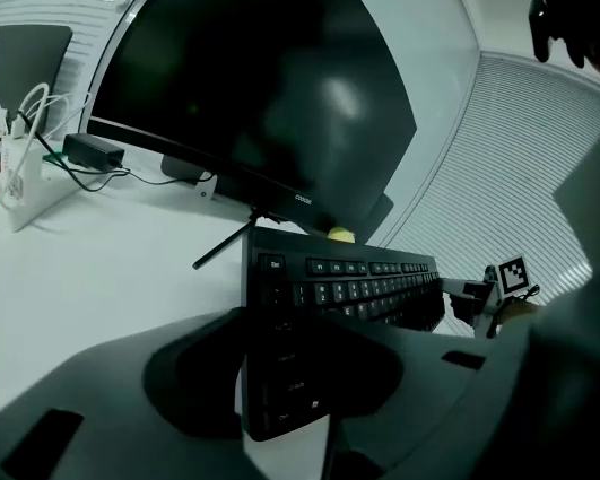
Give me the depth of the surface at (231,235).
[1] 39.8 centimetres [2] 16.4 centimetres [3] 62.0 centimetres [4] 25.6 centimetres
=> 4
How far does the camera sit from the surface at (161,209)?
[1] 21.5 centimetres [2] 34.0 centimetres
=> 1
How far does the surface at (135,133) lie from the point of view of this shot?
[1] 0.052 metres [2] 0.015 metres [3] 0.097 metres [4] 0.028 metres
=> 3
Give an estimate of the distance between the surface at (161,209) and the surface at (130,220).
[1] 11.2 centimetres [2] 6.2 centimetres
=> 2
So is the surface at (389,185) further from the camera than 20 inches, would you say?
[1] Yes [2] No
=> 1
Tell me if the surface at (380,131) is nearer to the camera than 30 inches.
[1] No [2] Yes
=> 2
